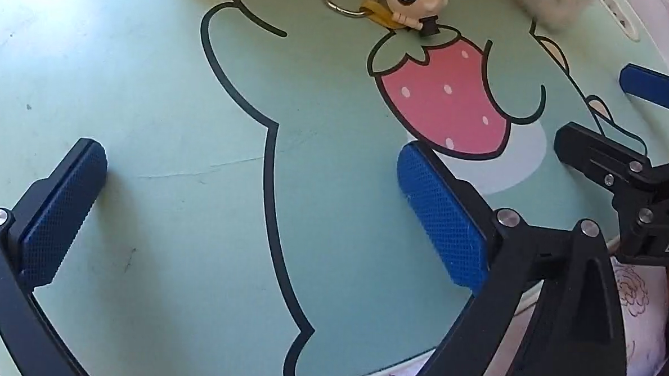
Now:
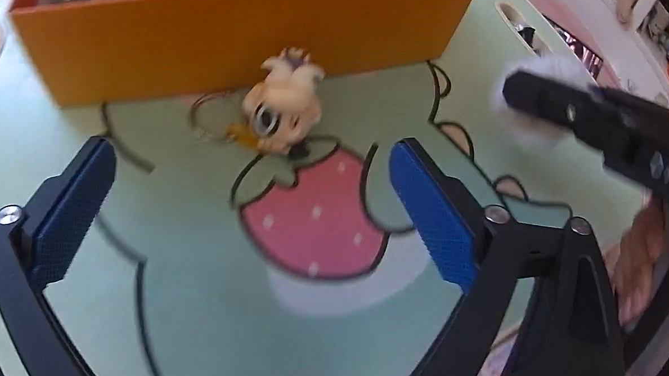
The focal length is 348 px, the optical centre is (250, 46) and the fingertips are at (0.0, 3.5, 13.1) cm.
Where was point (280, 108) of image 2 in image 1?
out of view
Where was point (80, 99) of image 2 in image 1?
out of view
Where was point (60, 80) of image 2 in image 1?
out of view
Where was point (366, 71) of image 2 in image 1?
out of view
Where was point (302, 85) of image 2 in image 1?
out of view
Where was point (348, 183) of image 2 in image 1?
[472, 69]
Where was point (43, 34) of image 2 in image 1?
out of view
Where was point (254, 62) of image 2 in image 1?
out of view
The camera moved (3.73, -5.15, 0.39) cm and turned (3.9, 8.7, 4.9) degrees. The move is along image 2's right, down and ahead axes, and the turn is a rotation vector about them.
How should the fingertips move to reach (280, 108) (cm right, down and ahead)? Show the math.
Same point in image 1: out of view, so can't triangulate
Depth: about 13.8 cm
Right of the camera = (x - centre x) * depth / focal length = (280 - 250) * 13.8 / 348 = 1.2 cm
Down from the camera = (y - centre y) * depth / focal length = (108 - 46) * 13.8 / 348 = 2.5 cm
Offset = (right, down, depth) - fingertips = (1.2, 2.5, 13.8) - (0.0, 3.5, 13.1) = (1.2, -1.0, 0.7) cm
Between the fingers? maybe
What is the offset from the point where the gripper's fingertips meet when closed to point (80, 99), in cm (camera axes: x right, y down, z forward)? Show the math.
Same point in image 1: out of view, so can't triangulate
Depth: about 16.2 cm
Right of the camera: about -8.7 cm
Down from the camera: about 2.8 cm
Offset = (right, down, depth) - fingertips = (-8.7, 2.8, 16.2) - (0.0, 3.5, 13.1) = (-8.7, -0.7, 3.1) cm
Between the fingers? no
